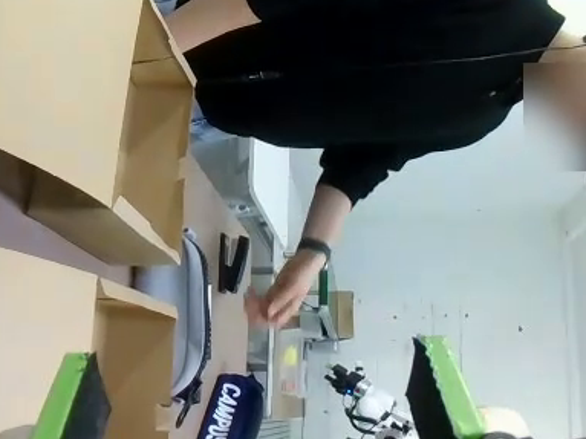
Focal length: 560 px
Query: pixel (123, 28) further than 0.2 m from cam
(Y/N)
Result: Y
